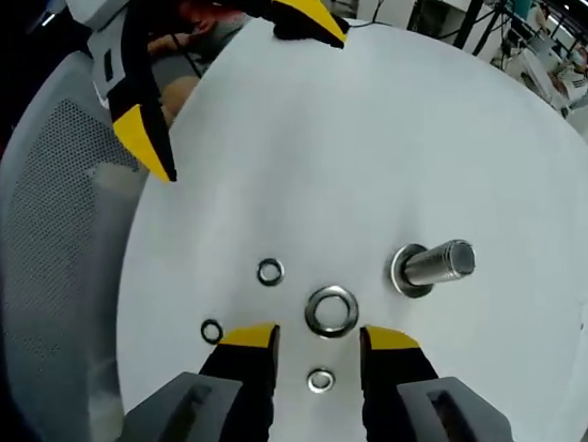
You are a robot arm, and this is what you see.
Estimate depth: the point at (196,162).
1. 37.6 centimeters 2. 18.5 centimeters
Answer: 2
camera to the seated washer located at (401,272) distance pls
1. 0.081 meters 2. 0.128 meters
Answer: 2
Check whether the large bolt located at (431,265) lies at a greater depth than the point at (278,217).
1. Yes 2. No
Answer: 2
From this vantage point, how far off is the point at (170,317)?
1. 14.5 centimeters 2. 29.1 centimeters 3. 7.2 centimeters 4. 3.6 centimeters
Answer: 1
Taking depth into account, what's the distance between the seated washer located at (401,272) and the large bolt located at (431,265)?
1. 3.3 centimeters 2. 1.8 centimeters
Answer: 1
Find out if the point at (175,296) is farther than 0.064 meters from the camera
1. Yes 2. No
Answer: 1
